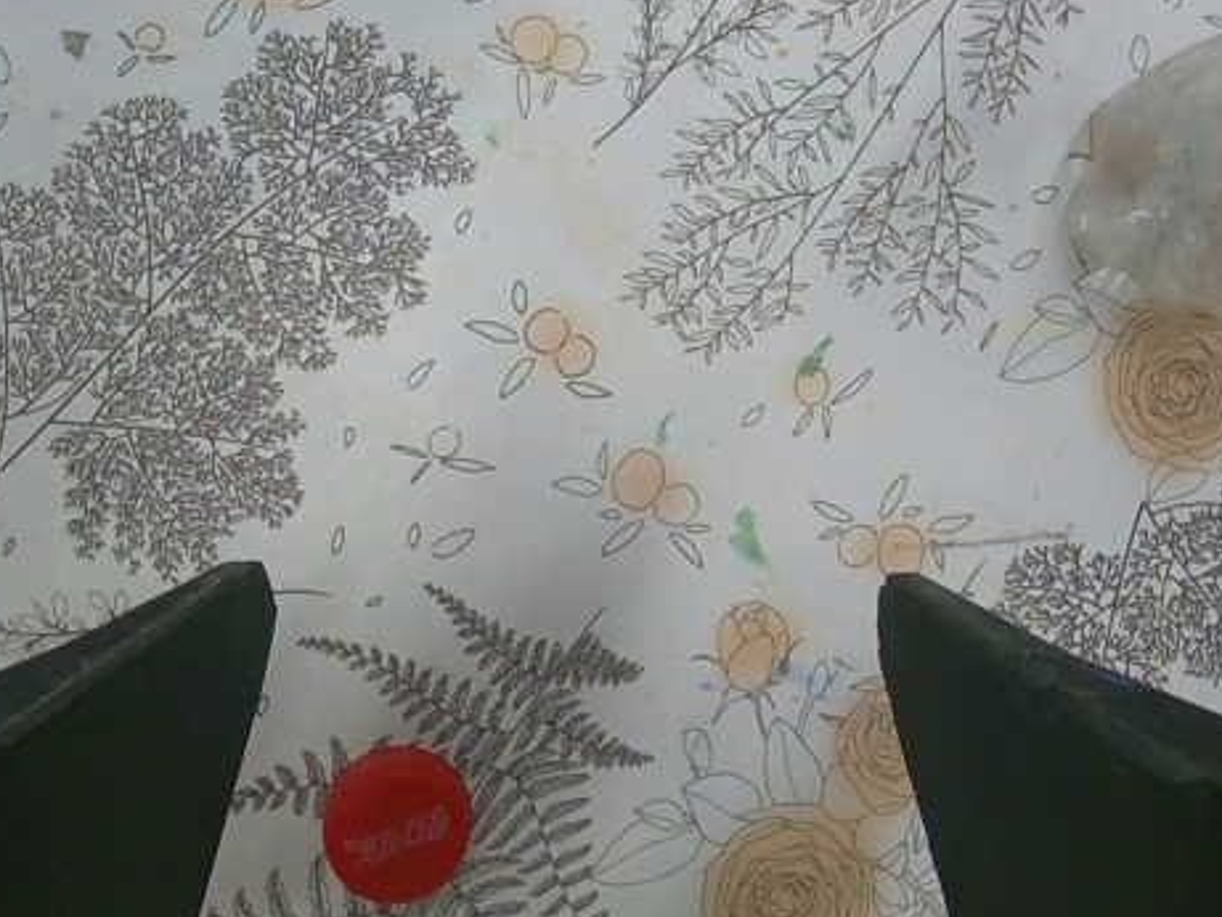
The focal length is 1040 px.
Query: Do you know how wide the red bottle cap is?
Result: 29mm.
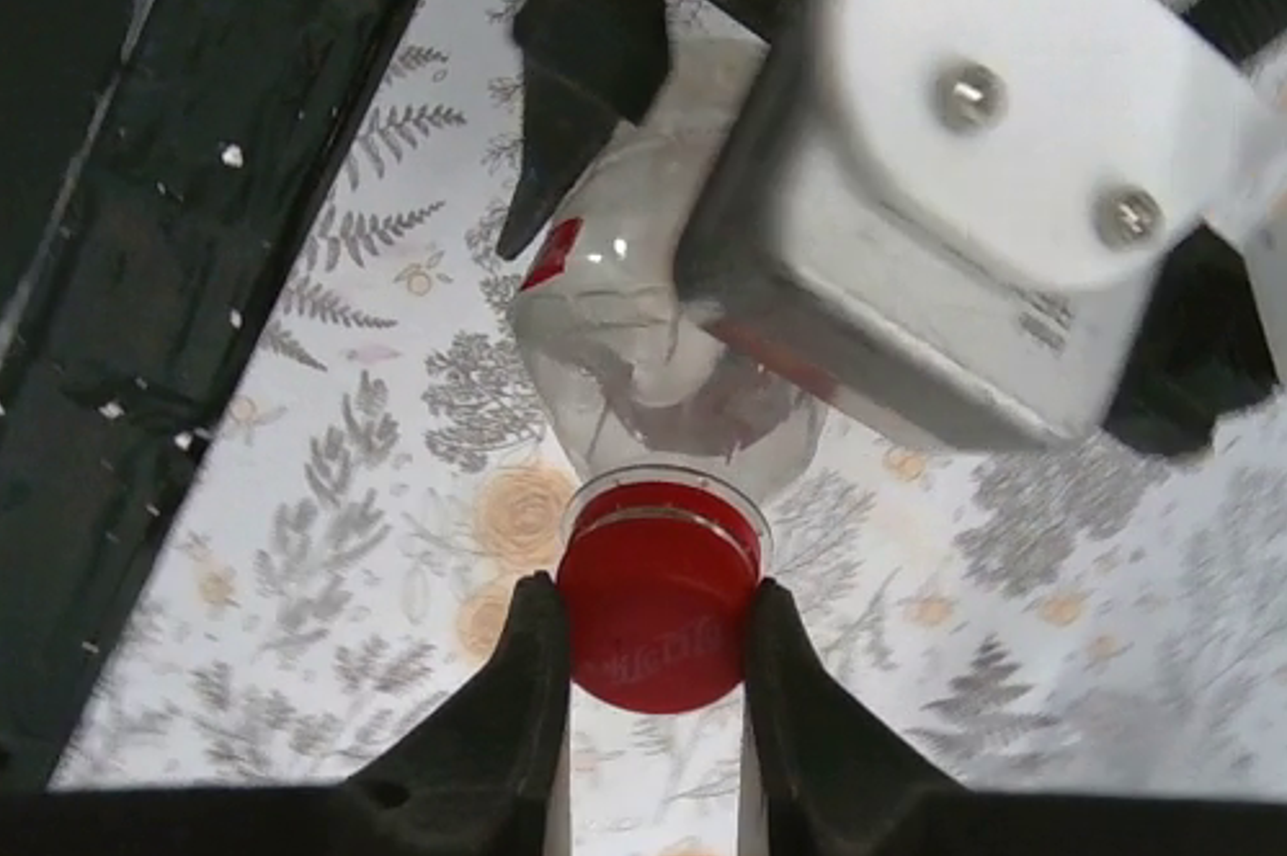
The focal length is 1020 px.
Query: Do you know how wide the red cap is?
Result: 26mm.
